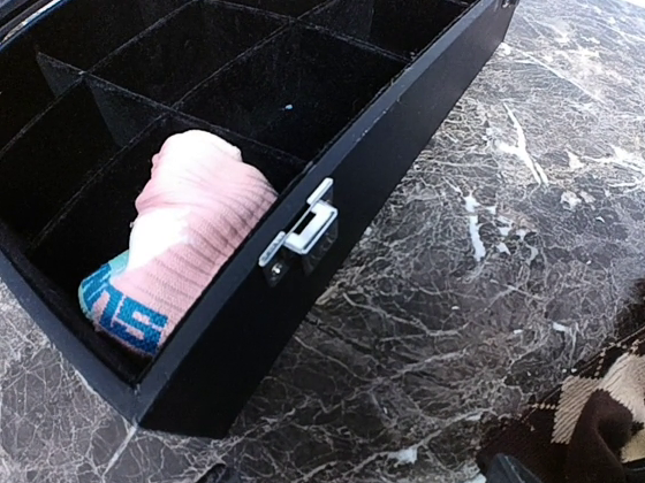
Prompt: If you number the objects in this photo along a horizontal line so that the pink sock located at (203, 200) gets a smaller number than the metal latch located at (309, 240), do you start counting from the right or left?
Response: Left.

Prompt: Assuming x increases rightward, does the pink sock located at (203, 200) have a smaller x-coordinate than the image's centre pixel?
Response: Yes.

